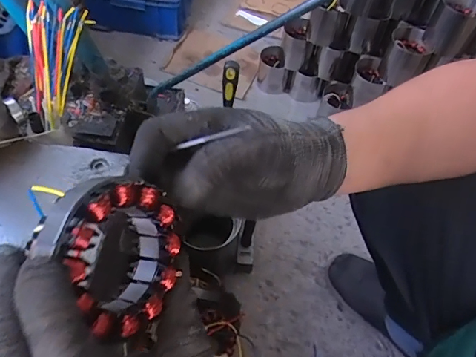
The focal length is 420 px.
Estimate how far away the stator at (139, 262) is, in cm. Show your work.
Edge pixels: (102, 176), (102, 339)
Physical size ≈ 9.2 cm
Apparent size = 339 - 176 = 163 px
Distance from the camera = focal length · physical size / apparent size = 420 · 9.2 / 163 = 23.7 cm
